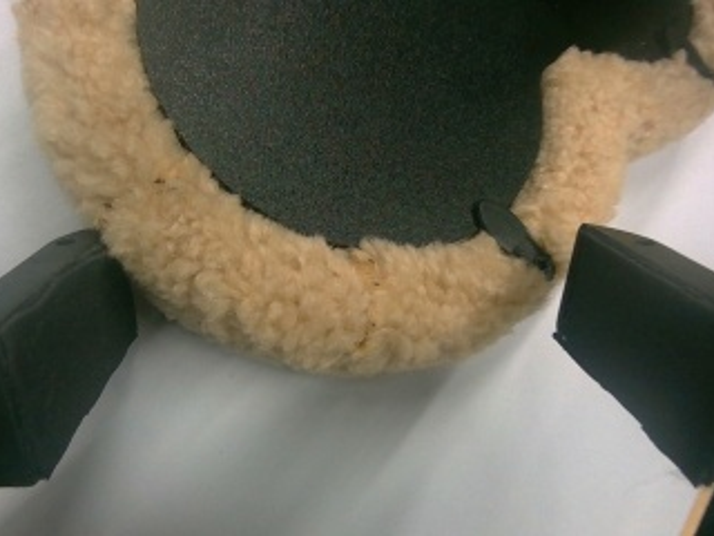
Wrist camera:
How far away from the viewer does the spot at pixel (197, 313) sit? That's 3.0 inches.
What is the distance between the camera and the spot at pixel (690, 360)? Close to 2.7 inches.
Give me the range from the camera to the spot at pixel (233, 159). About 3.2 inches from the camera.
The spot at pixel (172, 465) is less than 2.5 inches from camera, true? no
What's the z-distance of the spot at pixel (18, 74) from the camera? Approximately 4.1 inches.
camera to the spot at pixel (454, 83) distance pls The depth is 4.0 inches.
